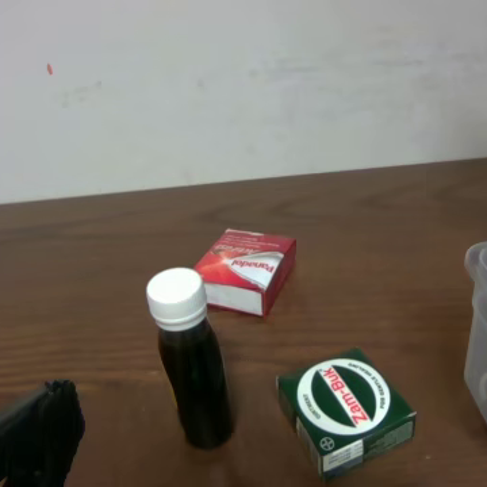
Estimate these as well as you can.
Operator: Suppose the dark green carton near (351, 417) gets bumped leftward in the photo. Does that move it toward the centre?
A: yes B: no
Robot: A
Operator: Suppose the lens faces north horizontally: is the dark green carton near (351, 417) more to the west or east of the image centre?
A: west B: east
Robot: B
